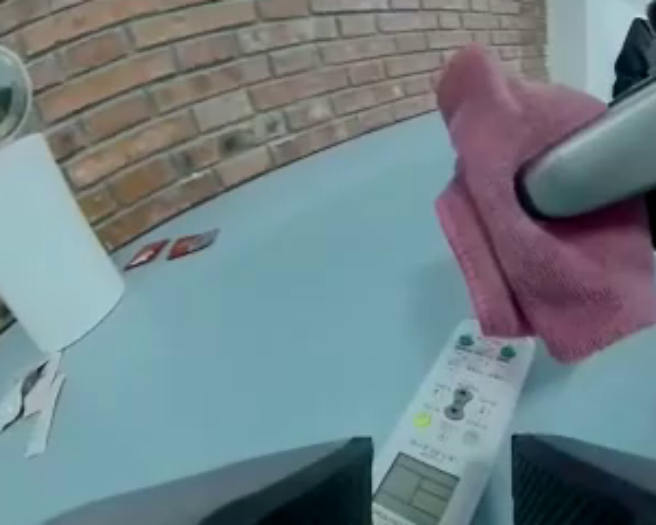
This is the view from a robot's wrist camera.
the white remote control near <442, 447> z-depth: 0.122 m.
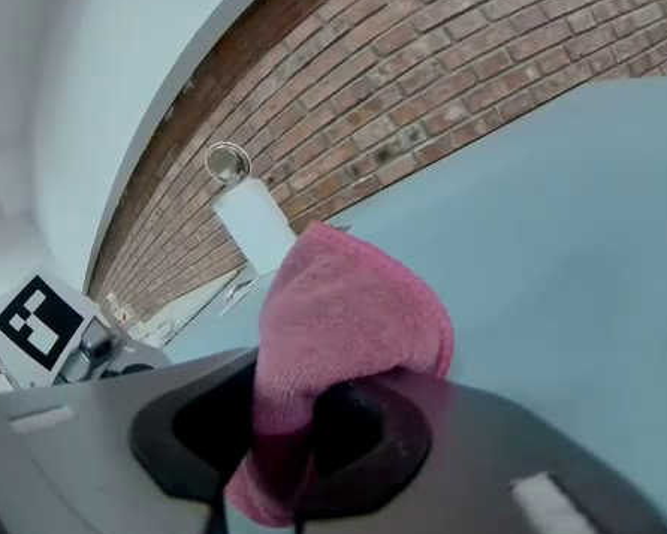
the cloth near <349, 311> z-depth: 0.091 m.
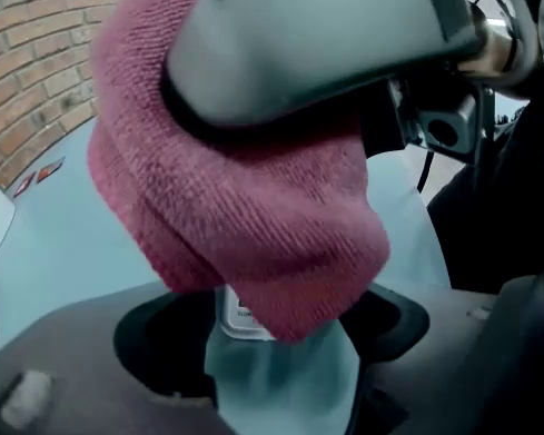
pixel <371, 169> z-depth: 0.179 m.
